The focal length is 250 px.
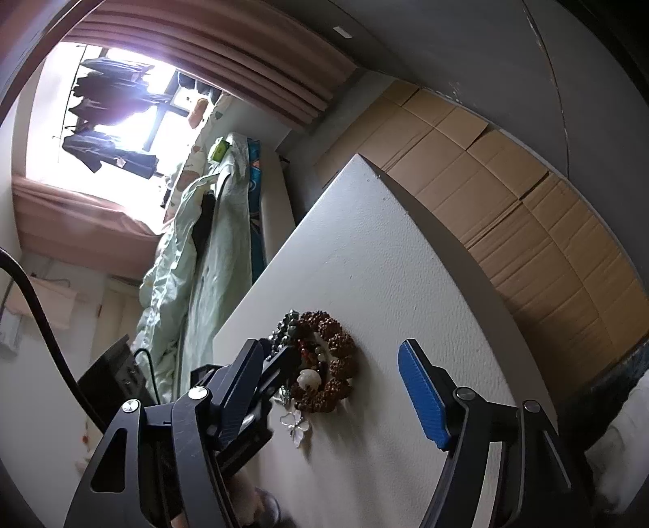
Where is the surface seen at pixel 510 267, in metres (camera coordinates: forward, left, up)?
(0.454, -0.408, 0.027)

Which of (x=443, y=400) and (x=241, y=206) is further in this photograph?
(x=241, y=206)

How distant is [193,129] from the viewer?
1.742m

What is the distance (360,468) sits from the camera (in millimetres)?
148

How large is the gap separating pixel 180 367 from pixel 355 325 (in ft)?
2.511

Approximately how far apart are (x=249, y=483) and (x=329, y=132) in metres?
1.507

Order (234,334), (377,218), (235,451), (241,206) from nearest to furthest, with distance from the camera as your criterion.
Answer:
(235,451) → (377,218) → (234,334) → (241,206)

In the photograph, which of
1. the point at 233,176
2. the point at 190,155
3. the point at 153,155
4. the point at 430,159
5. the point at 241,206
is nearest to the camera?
the point at 430,159

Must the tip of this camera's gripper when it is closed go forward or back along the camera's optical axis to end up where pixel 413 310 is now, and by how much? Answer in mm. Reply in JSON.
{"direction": "forward", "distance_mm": 25}

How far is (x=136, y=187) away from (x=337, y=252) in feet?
9.295

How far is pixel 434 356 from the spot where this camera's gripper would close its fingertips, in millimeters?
63

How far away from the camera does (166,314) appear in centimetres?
77.3

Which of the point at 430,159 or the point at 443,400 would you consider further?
the point at 430,159

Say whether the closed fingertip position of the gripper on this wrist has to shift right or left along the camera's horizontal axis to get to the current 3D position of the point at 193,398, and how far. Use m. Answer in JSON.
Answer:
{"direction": "left", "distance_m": 0.046}

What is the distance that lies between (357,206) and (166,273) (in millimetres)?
1306

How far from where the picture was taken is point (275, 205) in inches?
39.75

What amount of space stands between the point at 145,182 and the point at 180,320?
2284 mm

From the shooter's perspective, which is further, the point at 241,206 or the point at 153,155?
the point at 153,155

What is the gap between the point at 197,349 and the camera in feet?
1.813

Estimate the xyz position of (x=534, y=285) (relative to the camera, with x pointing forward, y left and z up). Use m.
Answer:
(0.400, -0.440, -0.013)

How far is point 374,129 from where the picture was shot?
950 mm

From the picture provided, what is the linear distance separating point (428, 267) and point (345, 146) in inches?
44.28

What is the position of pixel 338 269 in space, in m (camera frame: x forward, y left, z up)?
(0.225, -0.009, 0.010)

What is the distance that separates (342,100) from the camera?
124.4 centimetres

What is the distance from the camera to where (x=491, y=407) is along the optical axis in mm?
61

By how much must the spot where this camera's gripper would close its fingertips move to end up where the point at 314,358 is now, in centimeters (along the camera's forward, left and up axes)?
(8.3, 1.3, -3.2)

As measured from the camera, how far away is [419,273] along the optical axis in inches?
6.18
